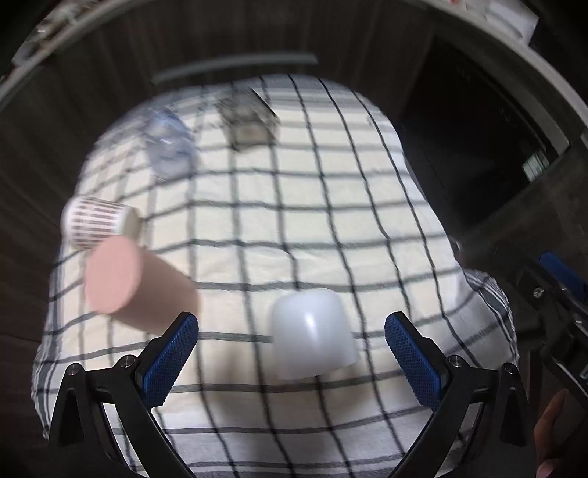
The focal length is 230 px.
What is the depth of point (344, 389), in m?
0.191
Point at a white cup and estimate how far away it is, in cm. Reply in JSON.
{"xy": [312, 335], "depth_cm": 19.7}
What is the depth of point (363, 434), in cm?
17.0
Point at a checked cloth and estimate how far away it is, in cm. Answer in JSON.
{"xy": [294, 221], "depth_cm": 25.5}
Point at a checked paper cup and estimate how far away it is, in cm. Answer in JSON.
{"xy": [97, 221], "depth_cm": 18.1}
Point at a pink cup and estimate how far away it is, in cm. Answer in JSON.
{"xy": [129, 291], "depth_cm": 11.2}
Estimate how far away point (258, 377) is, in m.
0.191
